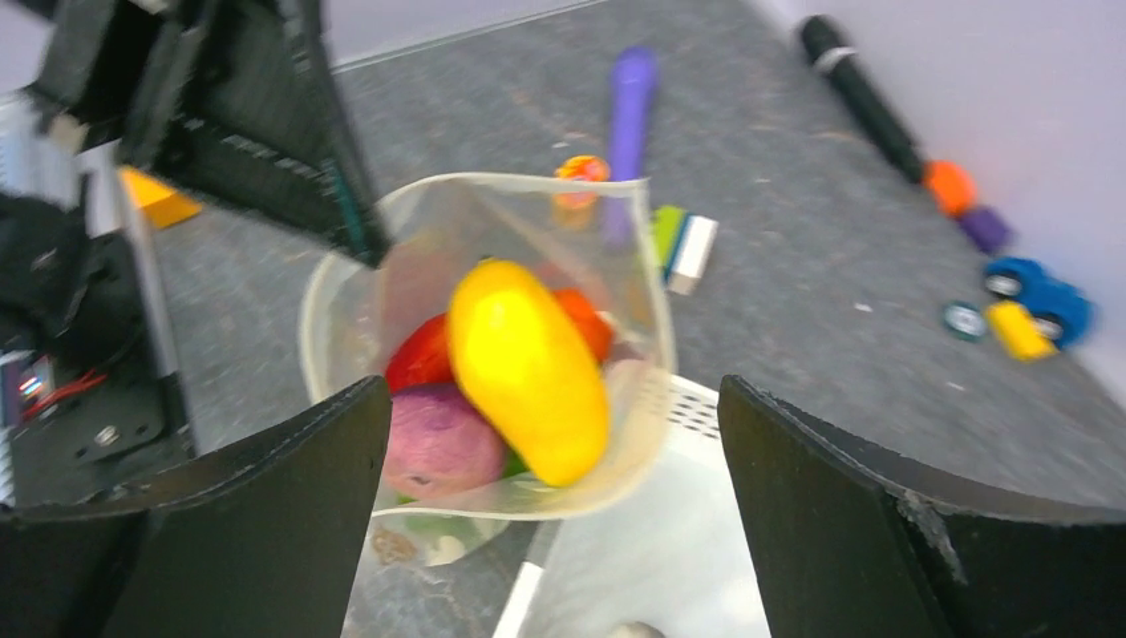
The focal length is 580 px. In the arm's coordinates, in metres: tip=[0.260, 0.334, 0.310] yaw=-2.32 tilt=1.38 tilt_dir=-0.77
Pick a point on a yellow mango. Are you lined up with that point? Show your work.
Yellow mango: pixel (522, 359)
Going straight down, the gripper lands at: (531, 498)
Error right in the image ≈ -0.007 m
Error up in the image ≈ 0.051 m
Image right, in the arm's axes = (cos(yaw), sin(yaw)) = (cos(-2.32), sin(-2.32)) = (-0.681, -0.732)
Image up, in the arm's axes = (-sin(yaw), cos(yaw)) = (0.732, -0.681)
Move = error right * image right + error up * image up = -0.007 * (-0.681, -0.732) + 0.051 * (0.732, -0.681) = (0.042, -0.030) m
Goal = tip + move = (0.260, 0.334) + (0.042, -0.030) = (0.302, 0.304) m
Length of the move = sqrt(0.042^2 + (-0.030)^2) = 0.052 m
Lined up (within 0.02 m)? 0.052 >= 0.02, so no
